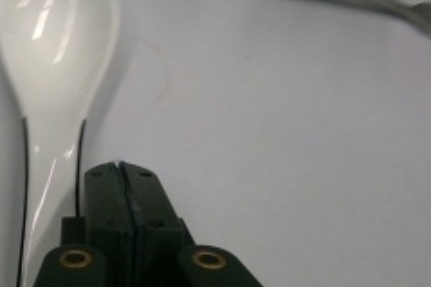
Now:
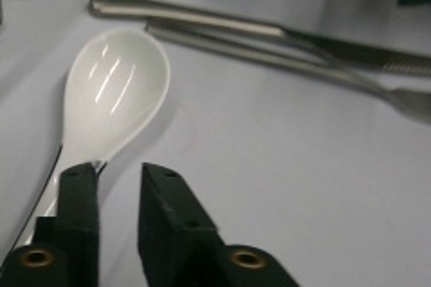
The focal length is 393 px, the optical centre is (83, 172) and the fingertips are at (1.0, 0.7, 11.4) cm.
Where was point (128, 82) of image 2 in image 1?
[71, 20]
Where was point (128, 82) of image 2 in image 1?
[71, 20]
